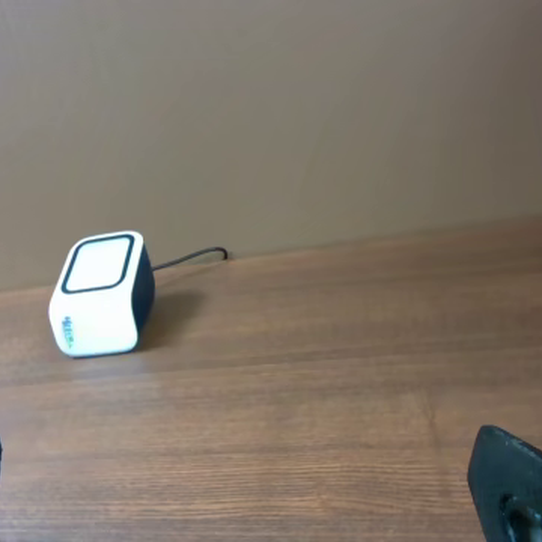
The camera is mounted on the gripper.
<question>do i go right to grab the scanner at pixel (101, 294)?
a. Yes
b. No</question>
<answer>b</answer>
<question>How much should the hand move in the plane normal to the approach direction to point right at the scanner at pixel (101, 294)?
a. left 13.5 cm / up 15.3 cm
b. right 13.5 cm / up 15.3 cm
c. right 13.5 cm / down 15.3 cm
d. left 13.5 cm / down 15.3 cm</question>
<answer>d</answer>
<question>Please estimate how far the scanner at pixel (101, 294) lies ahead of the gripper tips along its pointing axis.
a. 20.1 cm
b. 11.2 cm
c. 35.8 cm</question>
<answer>c</answer>
